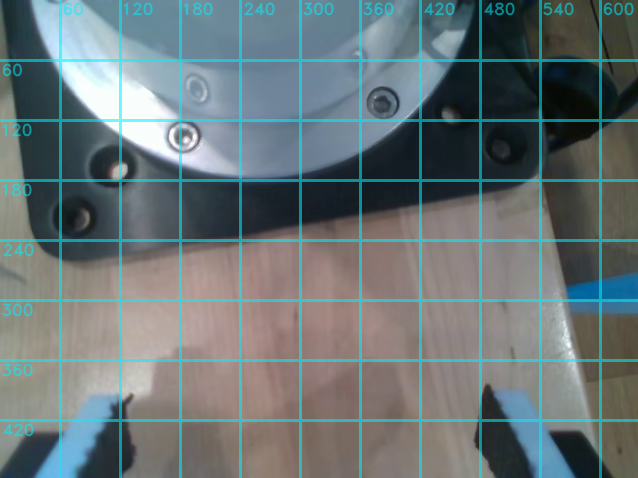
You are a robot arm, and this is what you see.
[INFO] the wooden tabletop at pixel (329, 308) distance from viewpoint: 17.3 centimeters
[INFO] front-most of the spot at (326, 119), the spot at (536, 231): the spot at (326, 119)
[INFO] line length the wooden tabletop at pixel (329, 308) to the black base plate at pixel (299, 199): 3.4 centimeters
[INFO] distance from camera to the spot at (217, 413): 17.0 centimeters
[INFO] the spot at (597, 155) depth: 98.0 centimeters
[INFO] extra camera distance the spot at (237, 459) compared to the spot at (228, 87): 5.9 centimeters
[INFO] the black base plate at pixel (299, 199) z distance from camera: 15.9 centimeters
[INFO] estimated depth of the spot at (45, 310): 17.1 centimeters
